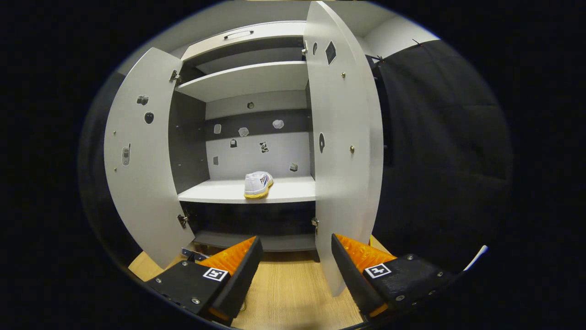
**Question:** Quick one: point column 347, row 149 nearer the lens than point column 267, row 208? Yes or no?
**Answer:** yes

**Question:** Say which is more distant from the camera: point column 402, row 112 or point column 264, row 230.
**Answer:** Point column 402, row 112 is deeper.

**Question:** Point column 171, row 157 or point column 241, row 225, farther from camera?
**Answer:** Point column 241, row 225 sits farther back.

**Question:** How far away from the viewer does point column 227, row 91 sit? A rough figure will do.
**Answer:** 20 inches, roughly.

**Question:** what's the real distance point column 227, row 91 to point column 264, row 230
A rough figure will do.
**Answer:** They're about 27 inches apart.

